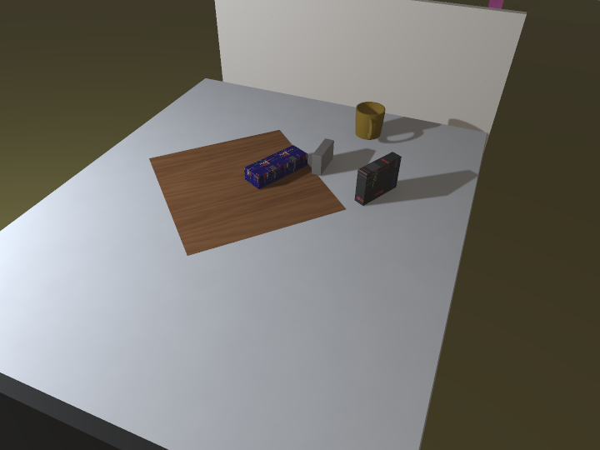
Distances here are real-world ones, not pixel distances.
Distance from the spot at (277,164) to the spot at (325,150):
11.6 cm
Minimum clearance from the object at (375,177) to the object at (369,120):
14.6 cm
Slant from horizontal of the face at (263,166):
0°
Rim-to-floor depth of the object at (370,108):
6.5 cm
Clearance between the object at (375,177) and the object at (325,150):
11.5 cm
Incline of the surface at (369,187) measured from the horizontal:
90°
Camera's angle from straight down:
49°
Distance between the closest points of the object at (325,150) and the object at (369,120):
10.4 cm
